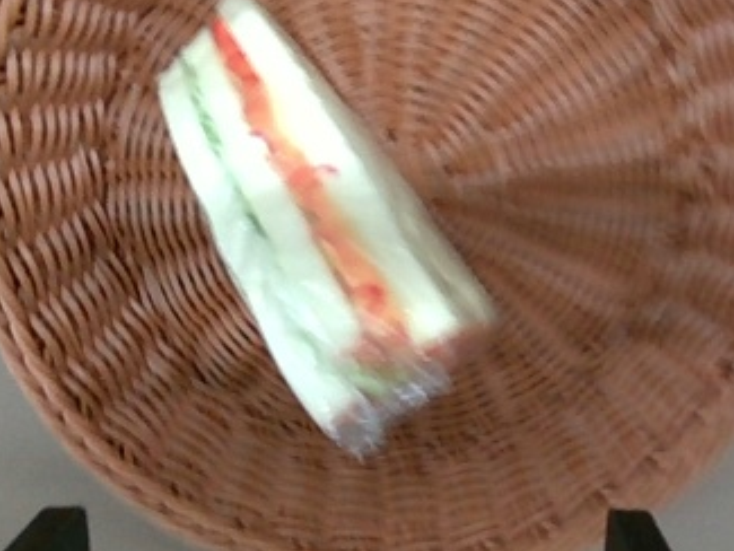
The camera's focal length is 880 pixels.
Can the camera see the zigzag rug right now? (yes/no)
No
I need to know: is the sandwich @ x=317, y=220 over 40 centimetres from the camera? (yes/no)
No
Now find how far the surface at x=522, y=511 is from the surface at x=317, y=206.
15.5 centimetres
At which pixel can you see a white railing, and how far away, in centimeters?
I can't see the white railing here.
